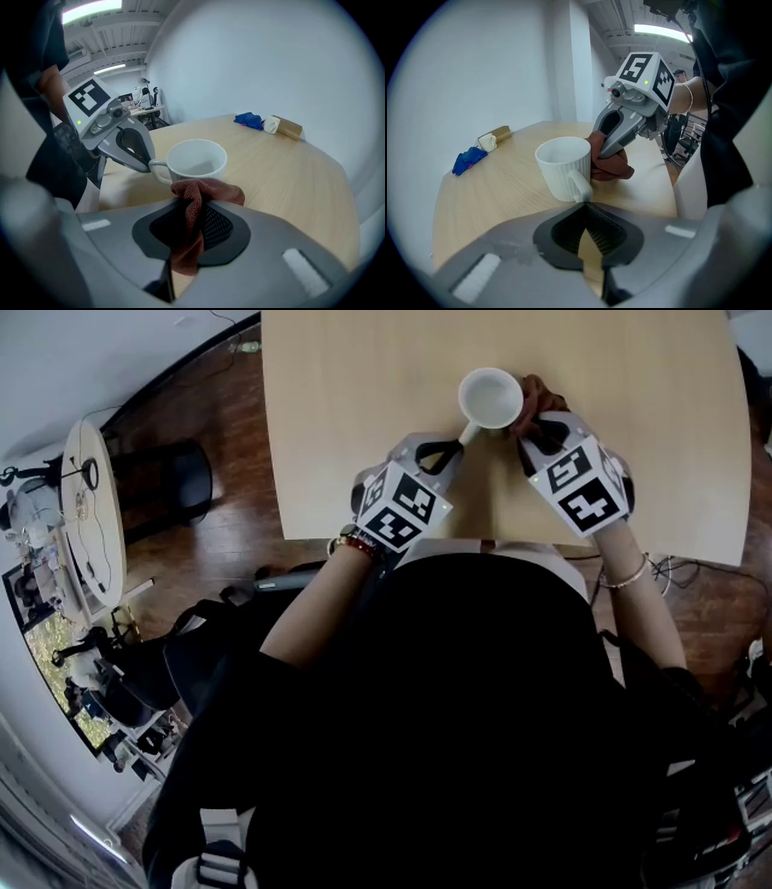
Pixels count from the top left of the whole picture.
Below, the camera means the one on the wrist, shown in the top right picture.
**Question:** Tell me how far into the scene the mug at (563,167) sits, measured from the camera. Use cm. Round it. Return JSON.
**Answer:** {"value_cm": 12}

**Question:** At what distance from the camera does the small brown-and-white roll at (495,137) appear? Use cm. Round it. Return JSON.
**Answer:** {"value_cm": 39}

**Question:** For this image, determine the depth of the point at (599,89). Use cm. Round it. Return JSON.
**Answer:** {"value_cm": 177}

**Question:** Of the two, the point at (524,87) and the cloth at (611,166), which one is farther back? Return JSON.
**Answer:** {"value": "point at (524,87)"}

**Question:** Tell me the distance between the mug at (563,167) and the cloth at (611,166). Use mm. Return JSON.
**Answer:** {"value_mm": 83}

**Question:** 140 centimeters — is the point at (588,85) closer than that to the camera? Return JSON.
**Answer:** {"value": true}

